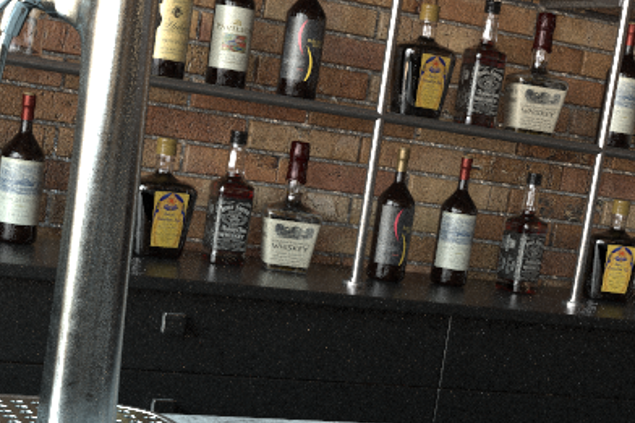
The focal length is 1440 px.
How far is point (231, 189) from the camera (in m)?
3.016
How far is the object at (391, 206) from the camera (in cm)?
320.5
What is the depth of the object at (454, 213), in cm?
331.5
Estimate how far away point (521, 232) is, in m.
3.350
